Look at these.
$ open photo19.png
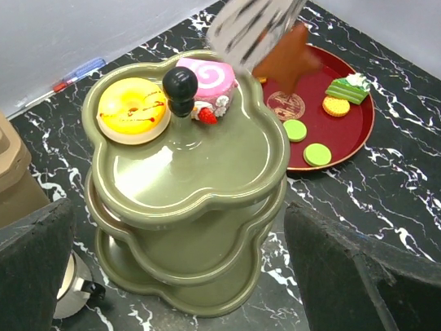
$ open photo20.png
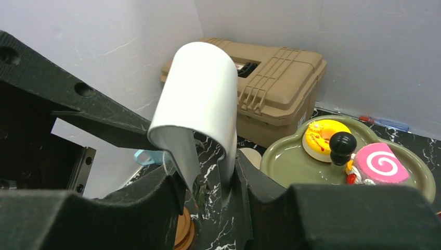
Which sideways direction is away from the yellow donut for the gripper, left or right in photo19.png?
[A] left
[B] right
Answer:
B
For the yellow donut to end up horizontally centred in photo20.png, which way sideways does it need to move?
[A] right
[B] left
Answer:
B
